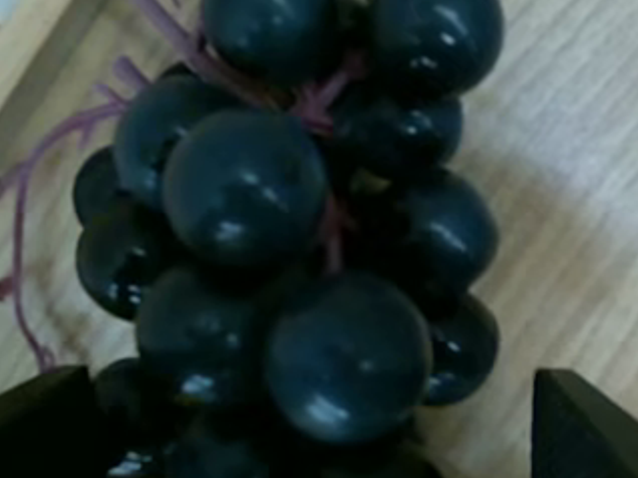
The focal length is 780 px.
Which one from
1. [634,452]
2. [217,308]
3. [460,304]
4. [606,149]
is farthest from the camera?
[606,149]

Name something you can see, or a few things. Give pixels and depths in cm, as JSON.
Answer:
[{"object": "grapes", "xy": [299, 300], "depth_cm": 10.0}]

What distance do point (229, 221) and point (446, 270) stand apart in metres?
0.039

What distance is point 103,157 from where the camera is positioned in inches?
5.64

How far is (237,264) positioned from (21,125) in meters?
0.076

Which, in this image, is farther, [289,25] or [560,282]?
[560,282]

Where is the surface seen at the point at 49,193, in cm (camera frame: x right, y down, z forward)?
(-5.4, -0.9, 16.2)

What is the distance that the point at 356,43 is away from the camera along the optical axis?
122mm

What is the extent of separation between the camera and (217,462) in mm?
113

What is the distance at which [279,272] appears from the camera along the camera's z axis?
0.106 metres

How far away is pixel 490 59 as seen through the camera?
0.364 feet

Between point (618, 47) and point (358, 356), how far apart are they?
9.0cm

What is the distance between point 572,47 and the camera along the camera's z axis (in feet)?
0.477

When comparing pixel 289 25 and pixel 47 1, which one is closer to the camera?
pixel 289 25

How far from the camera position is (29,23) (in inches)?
5.48

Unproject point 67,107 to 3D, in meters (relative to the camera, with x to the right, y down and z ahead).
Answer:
(-0.049, -0.026, 0.157)

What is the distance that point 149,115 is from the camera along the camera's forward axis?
0.117m

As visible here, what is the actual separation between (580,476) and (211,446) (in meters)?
0.051
